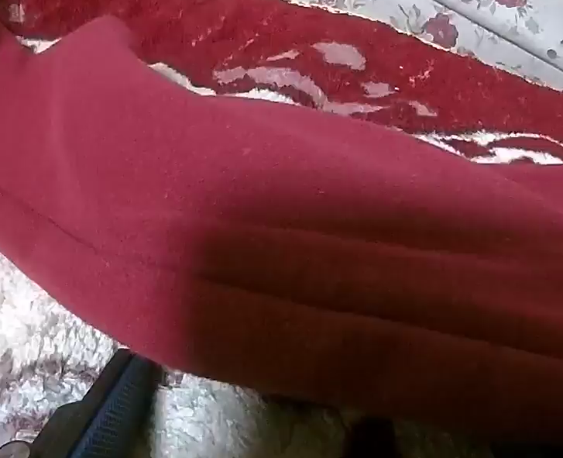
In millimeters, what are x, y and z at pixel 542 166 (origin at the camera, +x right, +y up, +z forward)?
(100, 25, 164)

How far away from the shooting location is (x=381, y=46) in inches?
10.13

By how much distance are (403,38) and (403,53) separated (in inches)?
0.80

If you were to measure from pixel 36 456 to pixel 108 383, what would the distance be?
2.6 centimetres

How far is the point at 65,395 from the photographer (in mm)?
101

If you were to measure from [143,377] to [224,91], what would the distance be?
140 millimetres

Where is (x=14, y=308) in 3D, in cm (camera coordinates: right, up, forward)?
(-8.3, -2.4, 12.9)

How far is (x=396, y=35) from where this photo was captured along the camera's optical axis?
0.887 ft

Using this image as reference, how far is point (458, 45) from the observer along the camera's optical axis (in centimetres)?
27.6

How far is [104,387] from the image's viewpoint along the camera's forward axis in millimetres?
94

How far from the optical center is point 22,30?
0.801 feet

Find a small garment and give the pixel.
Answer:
[394, 246]

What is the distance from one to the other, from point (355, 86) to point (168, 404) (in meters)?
0.168

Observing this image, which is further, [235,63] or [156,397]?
[235,63]

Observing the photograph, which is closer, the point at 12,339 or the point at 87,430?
the point at 87,430

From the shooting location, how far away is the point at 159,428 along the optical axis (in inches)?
4.05

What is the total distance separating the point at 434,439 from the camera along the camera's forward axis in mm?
99

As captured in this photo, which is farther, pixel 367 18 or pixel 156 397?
pixel 367 18
